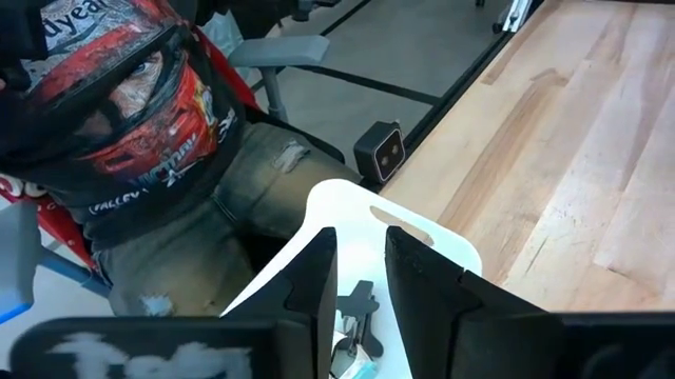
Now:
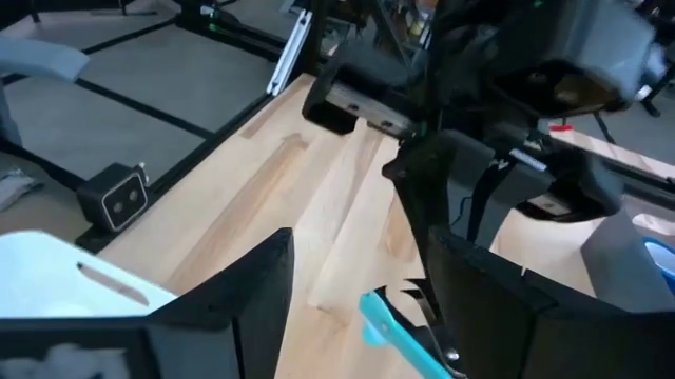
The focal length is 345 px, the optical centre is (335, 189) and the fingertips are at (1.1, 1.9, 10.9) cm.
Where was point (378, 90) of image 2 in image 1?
out of view
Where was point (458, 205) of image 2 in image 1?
out of view
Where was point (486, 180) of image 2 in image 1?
out of view
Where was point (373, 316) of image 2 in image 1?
out of view
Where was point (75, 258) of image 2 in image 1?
[369, 200]
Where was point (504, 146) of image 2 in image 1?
out of view
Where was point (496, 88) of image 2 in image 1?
out of view
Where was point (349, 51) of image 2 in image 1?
out of view
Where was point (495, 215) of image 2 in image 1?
out of view
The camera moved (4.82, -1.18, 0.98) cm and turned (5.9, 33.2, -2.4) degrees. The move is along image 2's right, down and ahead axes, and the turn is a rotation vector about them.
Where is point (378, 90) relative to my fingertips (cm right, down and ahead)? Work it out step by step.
Same point in image 1: out of view, so can't triangulate
Depth by eye ≈ 16.4 cm
Right of the camera = (x − centre x) × depth ÷ focal length = (378 − 335) × 16.4 ÷ 345 = 2.0 cm
Down from the camera = (y − centre y) × depth ÷ focal length = (90 − 189) × 16.4 ÷ 345 = -4.7 cm
From the fingertips = (right, down, depth) − fingertips = (2.0, -4.7, 16.4) − (1.1, 1.9, 10.9) = (0.9, -6.6, 5.5) cm
Is that point where the fingertips would close? no
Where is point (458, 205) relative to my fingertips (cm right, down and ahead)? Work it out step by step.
Same point in image 1: out of view, so can't triangulate
Depth by eye ≈ 15.3 cm
Right of the camera = (x − centre x) × depth ÷ focal length = (458 − 335) × 15.3 ÷ 345 = 5.5 cm
Down from the camera = (y − centre y) × depth ÷ focal length = (205 − 189) × 15.3 ÷ 345 = 0.7 cm
From the fingertips = (right, down, depth) − fingertips = (5.5, 0.7, 15.3) − (1.1, 1.9, 10.9) = (4.4, -1.2, 4.4) cm
Is that point where the fingertips would close? no
